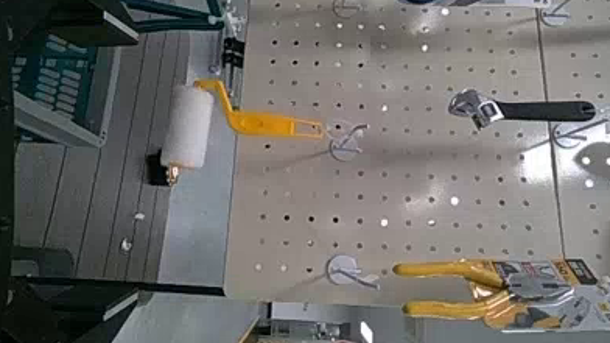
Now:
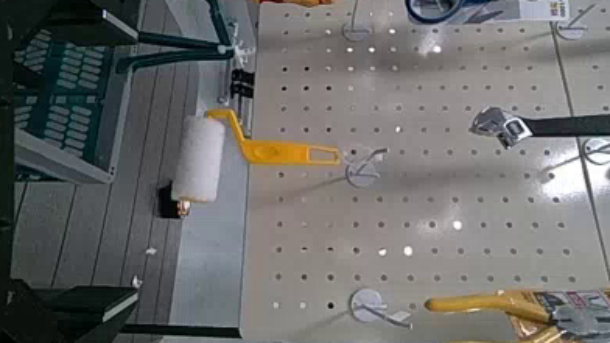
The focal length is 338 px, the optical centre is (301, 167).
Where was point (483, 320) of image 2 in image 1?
[447, 286]
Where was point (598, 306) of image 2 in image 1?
[547, 274]
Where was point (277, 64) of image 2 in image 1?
[267, 37]
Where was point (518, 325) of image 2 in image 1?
[475, 289]
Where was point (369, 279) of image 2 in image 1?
[346, 247]
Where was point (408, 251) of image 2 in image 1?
[384, 222]
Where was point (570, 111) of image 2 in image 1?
[545, 96]
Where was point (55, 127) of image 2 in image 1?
[45, 89]
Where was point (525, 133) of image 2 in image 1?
[497, 115]
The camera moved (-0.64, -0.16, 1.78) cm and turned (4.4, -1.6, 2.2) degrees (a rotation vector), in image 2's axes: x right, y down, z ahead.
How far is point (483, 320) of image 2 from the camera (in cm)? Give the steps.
In image 1: (447, 286)
Lens distortion: small
Without the rotation = (447, 286) rotated by (-4.4, 1.6, -2.2) degrees = (468, 312)
Shift in x = 468 - 483 = -15 px
Pixels from centre = 468 - 301 = 167 px
Depth = (focal length · move right - pixels from centre · move ahead) / shift = (338 · (-0.64) - 167 · 1.78) / (-15) = (-216.32 - 297.26) / (-15) = -513.58 / (-15) = 34.2 cm
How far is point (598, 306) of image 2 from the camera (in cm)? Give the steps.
In image 1: (547, 274)
Lens distortion: small
Without the rotation = (547, 274) rotated by (-4.4, 1.6, -2.2) degrees = (573, 296)
Shift in x = 573 - 598 = -25 px
Pixels from centre = 573 - 301 = 272 px
Depth = (focal length · move right - pixels from centre · move ahead) / shift = (338 · (-0.64) - 272 · 1.78) / (-25) = (-216.32 - 484.16) / (-25) = -700.48 / (-25) = 28.0 cm
